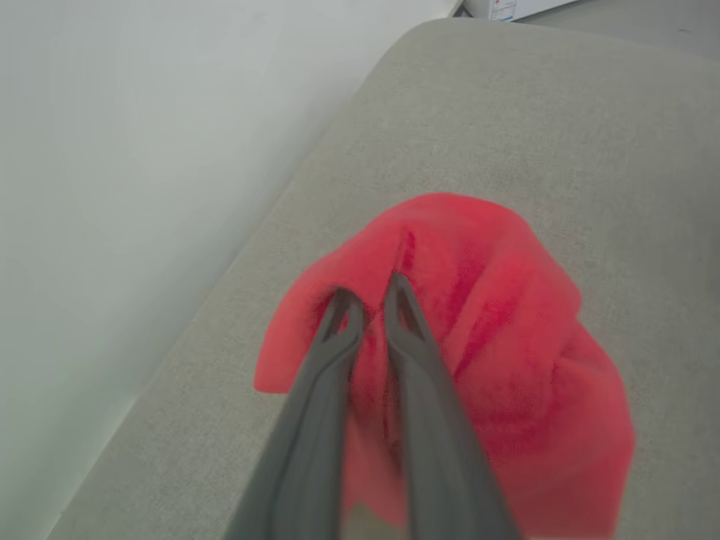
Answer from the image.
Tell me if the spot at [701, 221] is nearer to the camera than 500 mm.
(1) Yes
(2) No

(1)

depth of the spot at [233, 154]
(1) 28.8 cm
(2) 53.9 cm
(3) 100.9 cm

(2)

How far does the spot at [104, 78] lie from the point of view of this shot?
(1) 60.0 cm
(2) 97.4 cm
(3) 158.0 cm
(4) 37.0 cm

(4)

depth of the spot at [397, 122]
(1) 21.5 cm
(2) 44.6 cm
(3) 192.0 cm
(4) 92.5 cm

(2)

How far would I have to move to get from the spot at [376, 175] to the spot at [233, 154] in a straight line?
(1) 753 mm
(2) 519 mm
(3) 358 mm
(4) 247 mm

(4)

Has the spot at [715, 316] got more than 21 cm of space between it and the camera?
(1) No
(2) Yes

(2)

